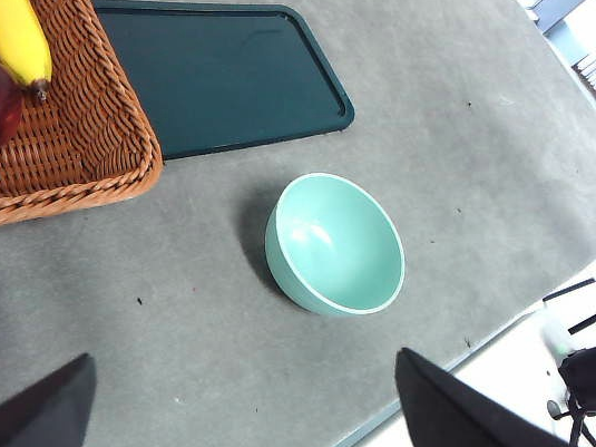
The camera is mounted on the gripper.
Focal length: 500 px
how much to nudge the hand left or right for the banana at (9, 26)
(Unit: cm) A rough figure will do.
Left 16 cm.
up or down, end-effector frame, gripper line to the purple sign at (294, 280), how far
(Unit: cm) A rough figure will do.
I can't spot any purple sign.
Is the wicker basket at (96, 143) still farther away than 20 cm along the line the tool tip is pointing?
Yep.
